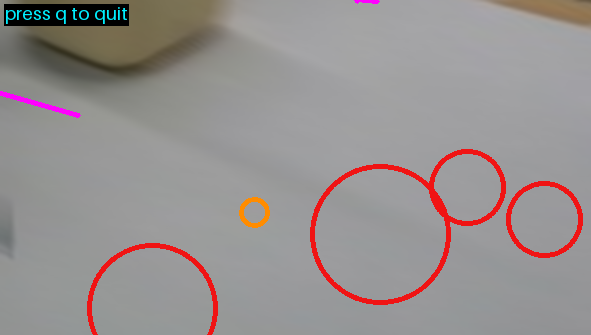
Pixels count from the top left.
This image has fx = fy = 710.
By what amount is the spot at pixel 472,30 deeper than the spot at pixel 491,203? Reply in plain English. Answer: Approximately 11.8 centimeters.
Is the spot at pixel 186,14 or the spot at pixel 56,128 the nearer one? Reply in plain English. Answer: The spot at pixel 56,128 is nearer.
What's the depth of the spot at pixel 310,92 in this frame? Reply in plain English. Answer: 30.8 centimeters from the camera.
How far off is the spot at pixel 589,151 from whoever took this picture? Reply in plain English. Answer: It's roughly 28.8 centimeters from the lens.
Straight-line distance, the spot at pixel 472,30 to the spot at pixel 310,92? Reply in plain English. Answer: ~11.7 centimeters
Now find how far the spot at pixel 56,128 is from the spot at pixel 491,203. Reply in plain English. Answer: About 16.4 centimeters.
